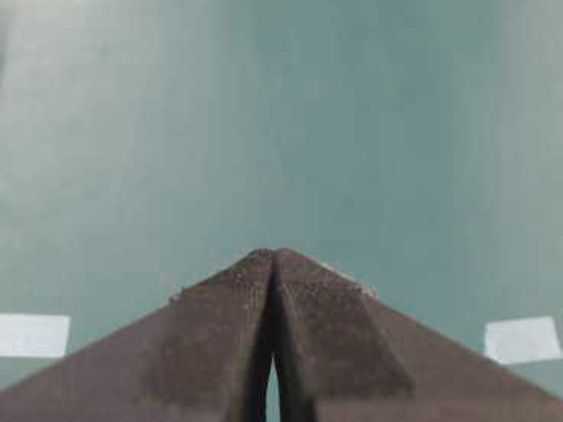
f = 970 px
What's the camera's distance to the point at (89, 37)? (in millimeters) 443 millimeters
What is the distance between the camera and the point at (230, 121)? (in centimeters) 40.8 centimeters
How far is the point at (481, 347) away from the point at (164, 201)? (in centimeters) 13.0 centimeters
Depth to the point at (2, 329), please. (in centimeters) 32.3 centimeters
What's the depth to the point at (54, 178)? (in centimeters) 37.6 centimeters
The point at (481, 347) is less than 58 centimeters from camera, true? yep
